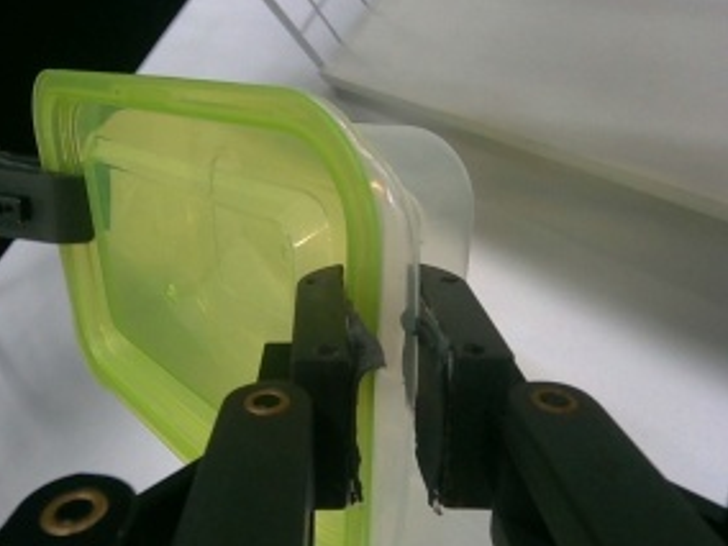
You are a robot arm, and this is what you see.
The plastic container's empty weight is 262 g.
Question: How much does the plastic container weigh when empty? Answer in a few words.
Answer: 262 g

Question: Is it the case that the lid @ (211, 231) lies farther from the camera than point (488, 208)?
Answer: no

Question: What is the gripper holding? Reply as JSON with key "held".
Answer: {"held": "clear plastic container with a green lid"}

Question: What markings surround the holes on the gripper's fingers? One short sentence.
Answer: The holes are ringed with brass-coloured metal.

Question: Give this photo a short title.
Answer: Gripper Holding a Green-Lidded Container

